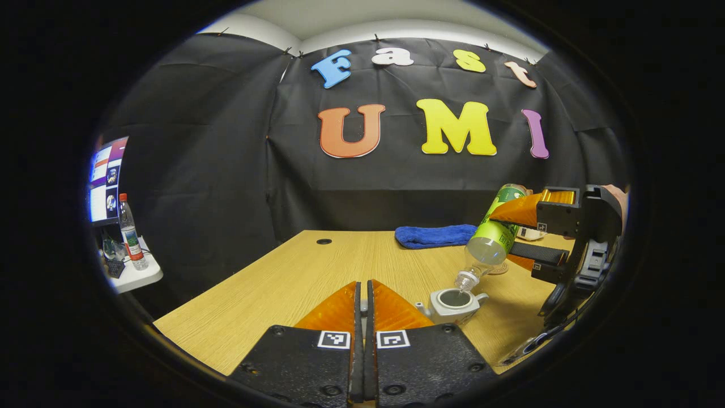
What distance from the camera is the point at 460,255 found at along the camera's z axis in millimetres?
412

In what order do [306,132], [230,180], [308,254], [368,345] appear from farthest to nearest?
[306,132], [230,180], [308,254], [368,345]

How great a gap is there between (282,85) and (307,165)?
2.024 ft

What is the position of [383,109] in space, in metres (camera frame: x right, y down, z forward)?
(0.093, -0.486, 0.673)

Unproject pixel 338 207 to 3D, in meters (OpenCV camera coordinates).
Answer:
(-0.095, -0.004, 0.729)

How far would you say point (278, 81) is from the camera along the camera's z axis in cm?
73.0

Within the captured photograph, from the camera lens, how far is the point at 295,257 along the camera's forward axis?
0.442m

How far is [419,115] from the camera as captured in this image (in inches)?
25.08

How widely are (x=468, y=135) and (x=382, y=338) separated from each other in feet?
2.607

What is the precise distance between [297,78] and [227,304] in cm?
114.9

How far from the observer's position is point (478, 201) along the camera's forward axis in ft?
2.027

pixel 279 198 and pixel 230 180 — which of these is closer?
pixel 230 180

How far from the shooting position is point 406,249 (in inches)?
19.71

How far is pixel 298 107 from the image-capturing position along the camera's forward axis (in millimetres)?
732

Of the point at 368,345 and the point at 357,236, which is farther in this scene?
the point at 357,236

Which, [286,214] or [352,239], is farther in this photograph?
[286,214]

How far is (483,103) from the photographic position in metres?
0.554

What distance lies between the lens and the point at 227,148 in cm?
56.9

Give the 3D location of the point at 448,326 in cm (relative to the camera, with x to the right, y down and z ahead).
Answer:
(4.3, 6.7, 6.4)

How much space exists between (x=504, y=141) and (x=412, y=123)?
43.3cm

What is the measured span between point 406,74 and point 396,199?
0.702 meters

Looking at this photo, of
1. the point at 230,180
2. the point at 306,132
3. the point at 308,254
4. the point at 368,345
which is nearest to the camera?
the point at 368,345

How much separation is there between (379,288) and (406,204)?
571 millimetres
